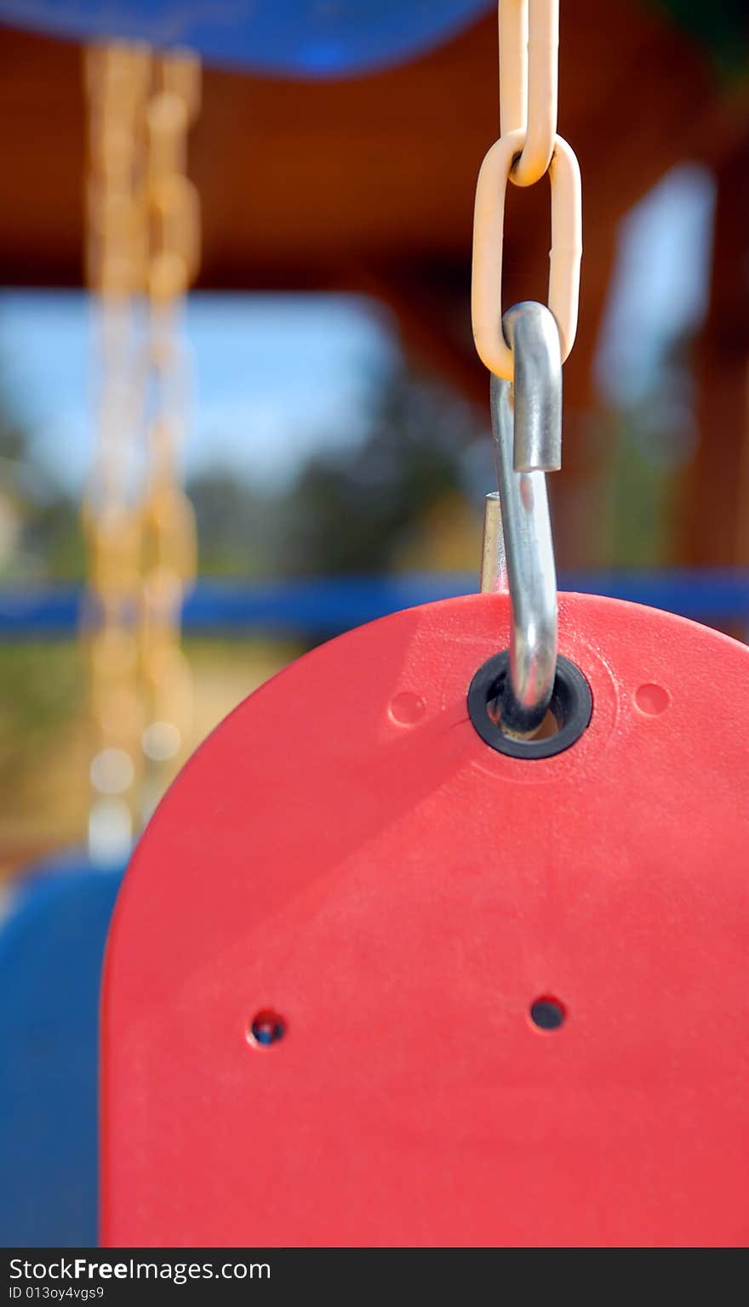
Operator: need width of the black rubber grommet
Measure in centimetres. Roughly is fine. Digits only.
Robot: 2
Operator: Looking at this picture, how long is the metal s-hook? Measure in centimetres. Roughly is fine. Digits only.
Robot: 7
